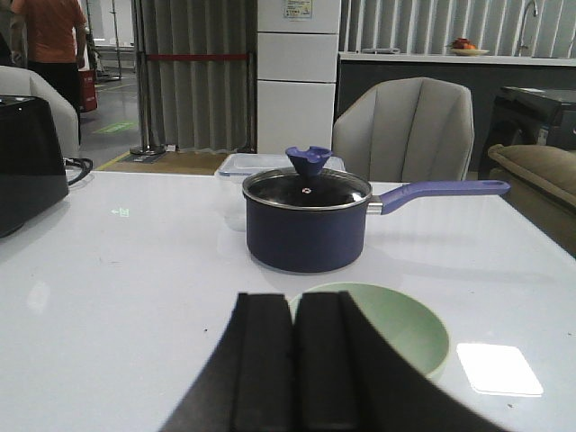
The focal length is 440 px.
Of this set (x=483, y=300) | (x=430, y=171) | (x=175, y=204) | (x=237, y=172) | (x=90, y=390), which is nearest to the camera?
(x=90, y=390)

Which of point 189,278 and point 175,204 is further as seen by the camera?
point 175,204

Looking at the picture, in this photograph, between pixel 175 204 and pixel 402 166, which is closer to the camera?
pixel 175 204

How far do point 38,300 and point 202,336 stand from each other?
0.649 feet

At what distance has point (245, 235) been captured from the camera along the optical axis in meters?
0.663

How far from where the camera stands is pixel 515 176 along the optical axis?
5.002 ft

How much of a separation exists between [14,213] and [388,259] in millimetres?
516

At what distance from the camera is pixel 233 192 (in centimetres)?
84.8

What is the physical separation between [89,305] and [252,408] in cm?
46.2

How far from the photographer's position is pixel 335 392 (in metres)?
0.081

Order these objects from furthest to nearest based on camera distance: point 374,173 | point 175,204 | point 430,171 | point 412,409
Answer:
point 374,173
point 430,171
point 175,204
point 412,409

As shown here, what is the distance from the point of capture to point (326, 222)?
20.71 inches

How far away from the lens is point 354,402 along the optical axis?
0.261 ft

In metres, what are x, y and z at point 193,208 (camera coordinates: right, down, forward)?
(-0.157, 0.005, 0.763)

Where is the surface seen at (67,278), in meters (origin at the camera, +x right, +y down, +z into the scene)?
(-0.259, 0.087, 0.534)

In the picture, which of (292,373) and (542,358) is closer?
(292,373)

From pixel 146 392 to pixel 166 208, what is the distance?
430mm

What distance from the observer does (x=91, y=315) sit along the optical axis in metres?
0.464

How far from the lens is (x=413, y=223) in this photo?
72.1 cm

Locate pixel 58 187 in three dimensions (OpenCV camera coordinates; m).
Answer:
(-0.364, -0.029, 0.715)

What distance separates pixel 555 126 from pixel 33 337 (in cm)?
180.1

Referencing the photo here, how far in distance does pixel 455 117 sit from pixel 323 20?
1896 mm

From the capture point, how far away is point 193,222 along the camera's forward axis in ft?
2.312
